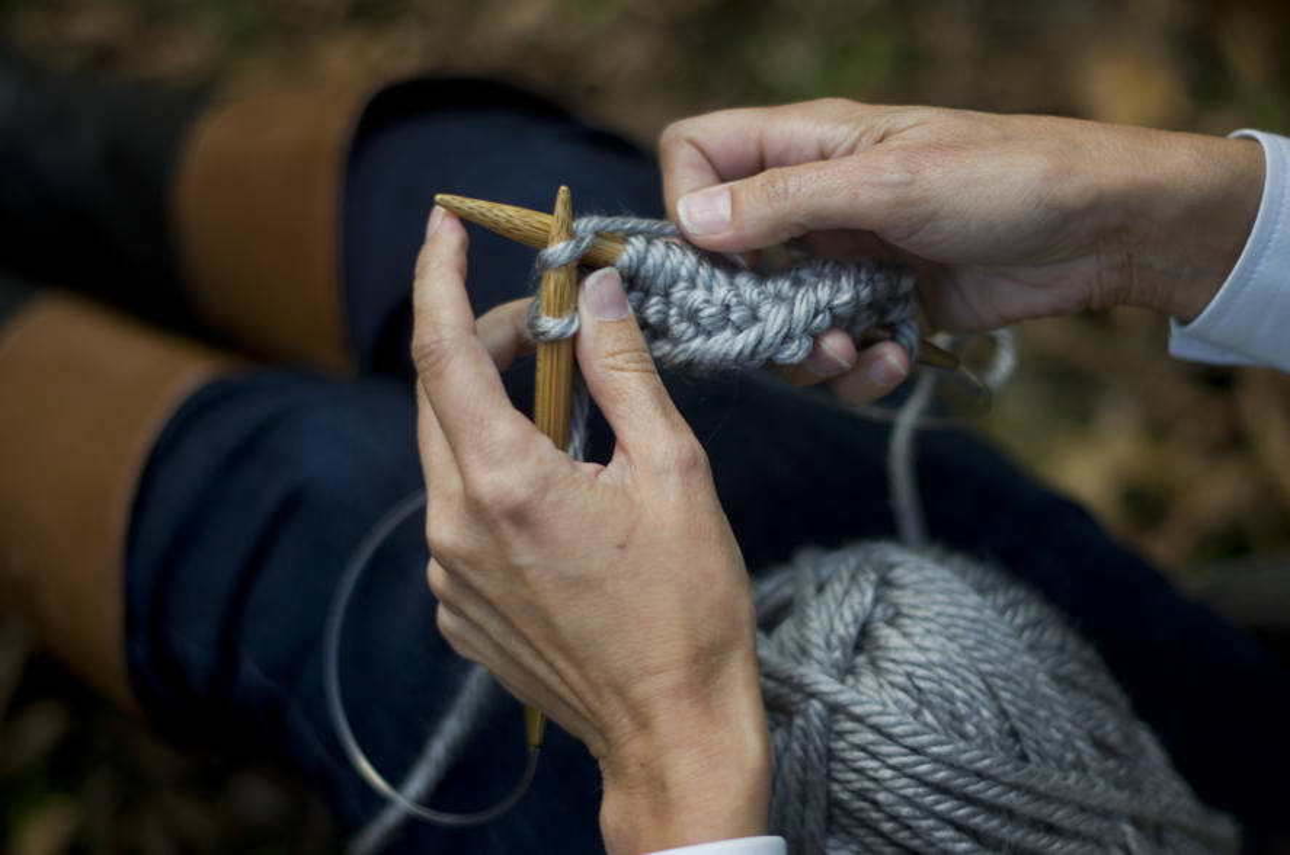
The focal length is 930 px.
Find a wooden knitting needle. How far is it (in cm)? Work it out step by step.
Position in the image: (554, 371)
Edge pixels: (537, 746), (563, 188)
Size in pixels = sqrt((563 - 537)^2 + (746 - 188)^2) = 559 px
Actual size ≈ 13.5 cm
Distance from the camera = focal length * actual size / size in pixels = 930 * 13.5 / 559 = 22.5 cm
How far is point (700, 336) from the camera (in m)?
0.237
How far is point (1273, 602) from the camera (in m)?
0.328
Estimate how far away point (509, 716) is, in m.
0.280
